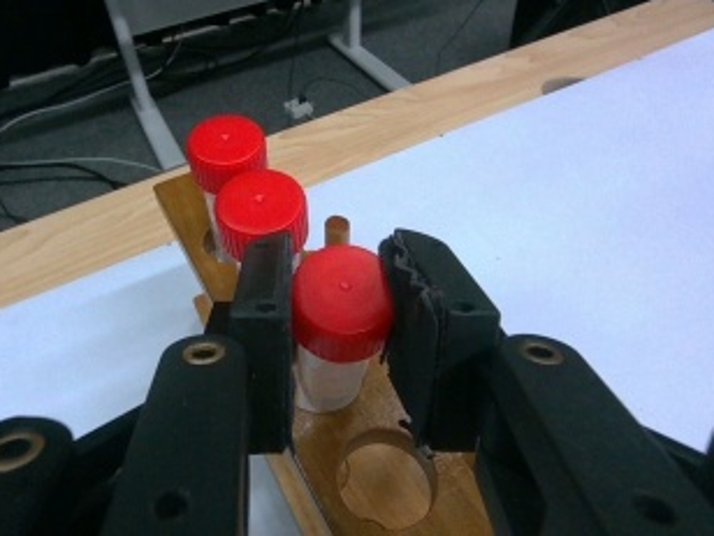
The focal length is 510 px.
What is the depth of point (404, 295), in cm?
8.5
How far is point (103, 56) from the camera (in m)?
1.917
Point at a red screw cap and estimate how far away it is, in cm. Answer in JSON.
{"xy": [263, 203], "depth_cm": 10.1}
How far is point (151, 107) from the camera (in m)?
1.573
